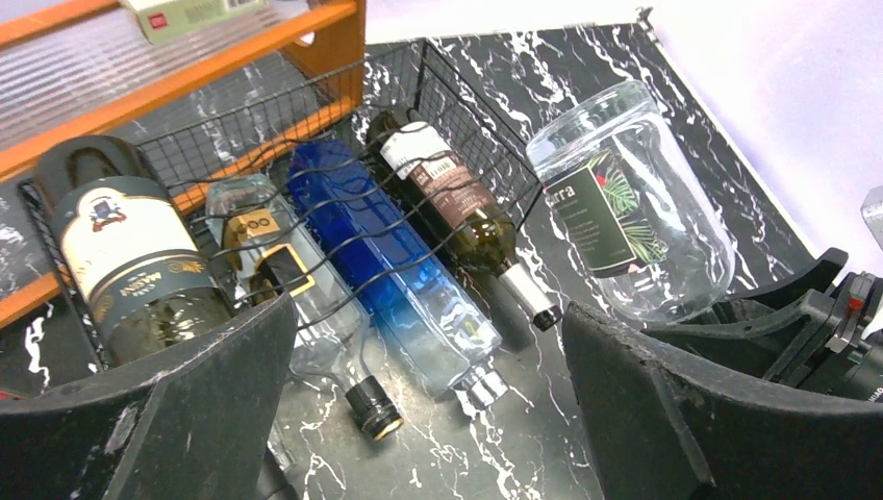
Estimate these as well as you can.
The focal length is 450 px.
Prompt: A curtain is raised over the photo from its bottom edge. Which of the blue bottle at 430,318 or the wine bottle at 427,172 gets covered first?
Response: The blue bottle

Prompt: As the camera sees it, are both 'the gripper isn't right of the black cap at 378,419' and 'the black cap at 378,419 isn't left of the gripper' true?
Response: No

